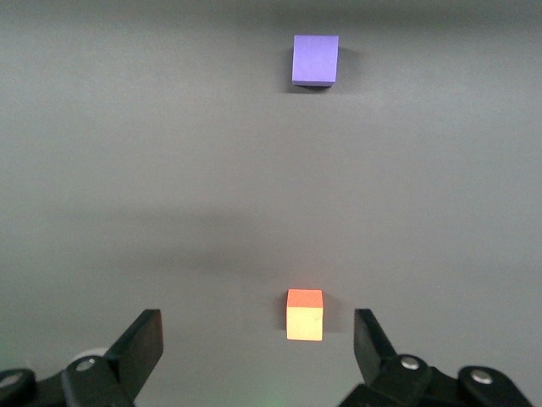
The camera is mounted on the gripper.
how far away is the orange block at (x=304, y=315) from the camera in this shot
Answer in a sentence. The depth is 55.3 centimeters.
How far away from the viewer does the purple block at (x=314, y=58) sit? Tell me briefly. Maybe 45.5 centimeters.
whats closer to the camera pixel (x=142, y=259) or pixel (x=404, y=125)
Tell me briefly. Pixel (x=404, y=125), I think.
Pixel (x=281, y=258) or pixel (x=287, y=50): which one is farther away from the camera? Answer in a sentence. It would be pixel (x=281, y=258).
